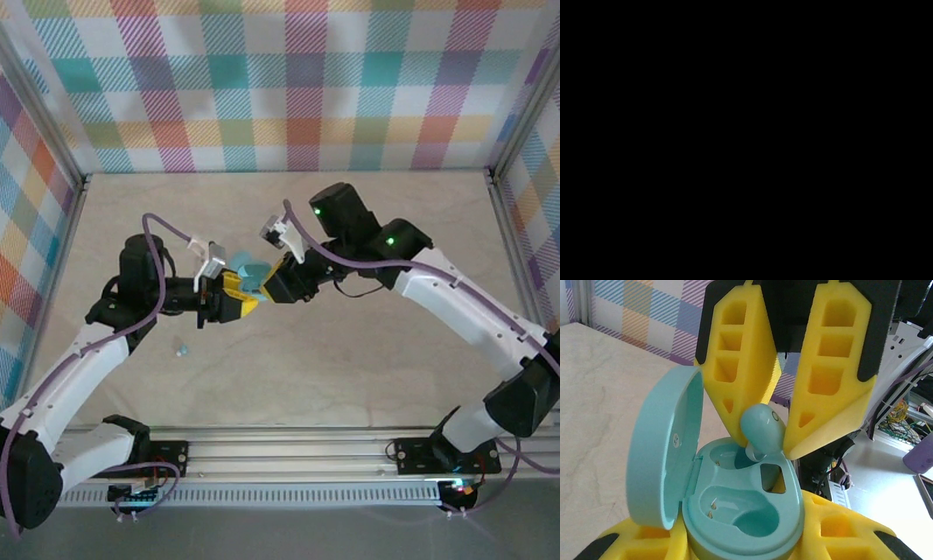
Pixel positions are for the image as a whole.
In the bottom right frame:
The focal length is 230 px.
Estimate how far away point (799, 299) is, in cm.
11.5
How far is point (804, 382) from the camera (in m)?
0.080
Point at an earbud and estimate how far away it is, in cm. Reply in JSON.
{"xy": [762, 433], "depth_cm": 8.3}
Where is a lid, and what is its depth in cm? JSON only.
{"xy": [665, 455], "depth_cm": 5.4}
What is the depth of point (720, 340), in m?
0.096
